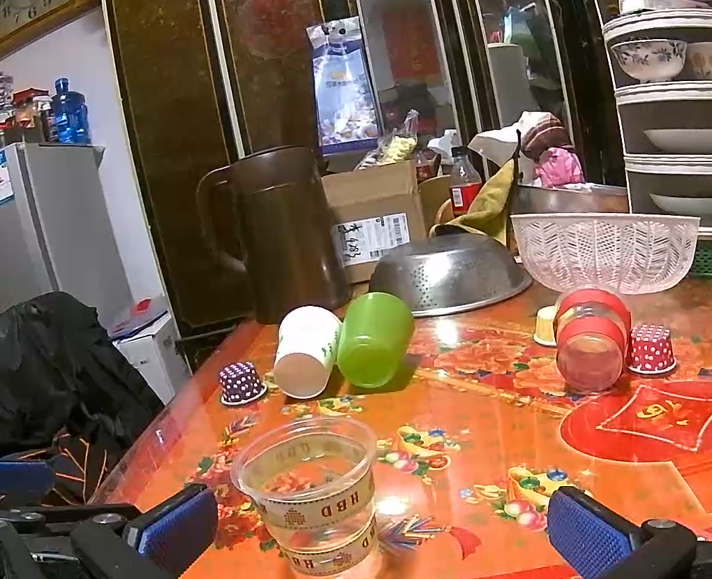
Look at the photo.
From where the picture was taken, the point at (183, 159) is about 1.38 m away.
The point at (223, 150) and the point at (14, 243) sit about 0.71 m from each other.
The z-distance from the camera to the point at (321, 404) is 0.48 m.
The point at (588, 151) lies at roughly 1.33 m from the camera.
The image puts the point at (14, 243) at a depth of 1.34 m.
